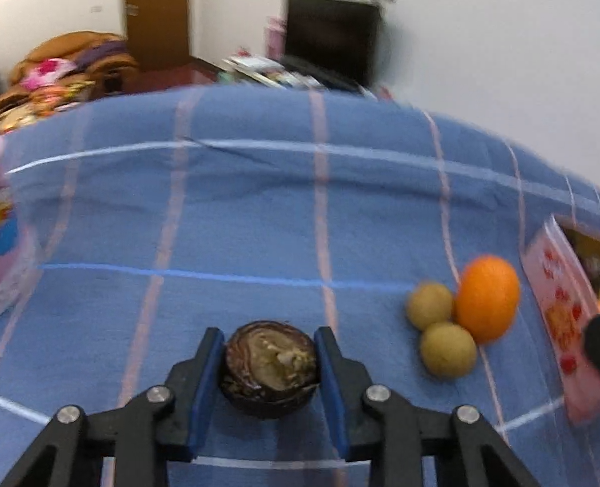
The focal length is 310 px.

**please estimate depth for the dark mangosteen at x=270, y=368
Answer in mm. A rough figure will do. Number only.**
95

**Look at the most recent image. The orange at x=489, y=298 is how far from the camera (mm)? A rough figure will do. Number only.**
133

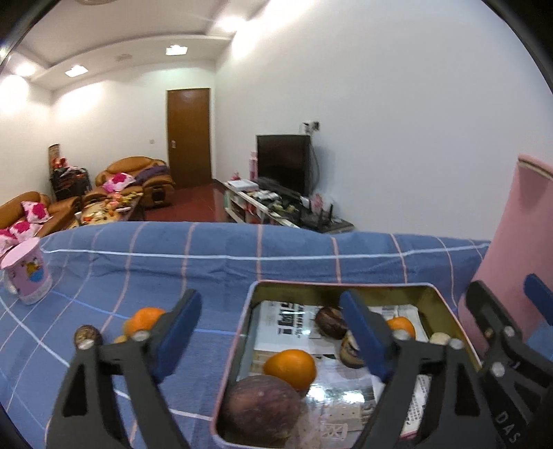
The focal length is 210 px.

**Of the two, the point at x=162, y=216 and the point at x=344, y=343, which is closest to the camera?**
point at x=344, y=343

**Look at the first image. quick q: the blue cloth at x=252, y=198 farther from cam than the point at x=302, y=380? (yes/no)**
yes

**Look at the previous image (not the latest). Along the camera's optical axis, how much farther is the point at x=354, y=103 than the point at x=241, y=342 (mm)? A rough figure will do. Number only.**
113

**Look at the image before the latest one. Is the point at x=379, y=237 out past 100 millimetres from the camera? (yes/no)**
yes

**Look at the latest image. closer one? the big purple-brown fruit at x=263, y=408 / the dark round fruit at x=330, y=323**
big purple-brown fruit

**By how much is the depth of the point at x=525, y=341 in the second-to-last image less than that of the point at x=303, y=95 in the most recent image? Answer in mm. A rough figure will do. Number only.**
1253

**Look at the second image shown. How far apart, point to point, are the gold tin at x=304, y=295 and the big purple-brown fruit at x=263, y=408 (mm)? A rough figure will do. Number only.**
125

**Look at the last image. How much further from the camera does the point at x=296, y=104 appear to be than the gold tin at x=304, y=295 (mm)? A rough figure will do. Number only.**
1315

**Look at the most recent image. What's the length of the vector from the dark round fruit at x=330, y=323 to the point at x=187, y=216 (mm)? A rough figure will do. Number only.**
2761

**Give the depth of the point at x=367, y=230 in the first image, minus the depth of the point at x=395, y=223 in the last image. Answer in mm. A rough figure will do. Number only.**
-814

